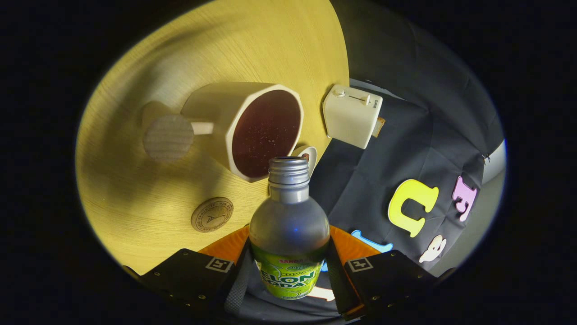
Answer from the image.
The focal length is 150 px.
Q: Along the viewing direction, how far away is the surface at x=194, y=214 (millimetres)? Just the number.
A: 192
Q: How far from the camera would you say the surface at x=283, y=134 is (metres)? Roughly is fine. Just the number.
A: 0.13
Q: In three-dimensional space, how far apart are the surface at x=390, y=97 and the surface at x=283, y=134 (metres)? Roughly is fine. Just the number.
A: 1.00
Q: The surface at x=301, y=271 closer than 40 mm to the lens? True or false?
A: False
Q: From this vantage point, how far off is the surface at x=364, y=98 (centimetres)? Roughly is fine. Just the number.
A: 33
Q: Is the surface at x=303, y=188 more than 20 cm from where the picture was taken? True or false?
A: False
